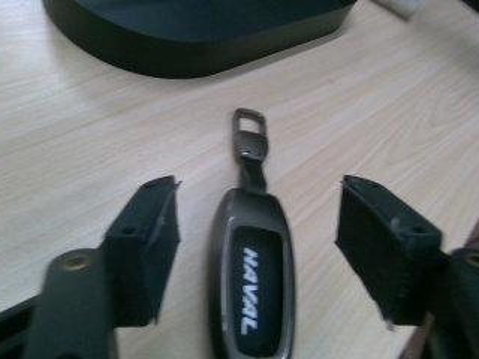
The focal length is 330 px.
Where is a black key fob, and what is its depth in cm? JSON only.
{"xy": [252, 287], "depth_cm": 13.5}
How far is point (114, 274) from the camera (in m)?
0.073
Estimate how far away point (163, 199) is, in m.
0.089
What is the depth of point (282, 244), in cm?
14.9
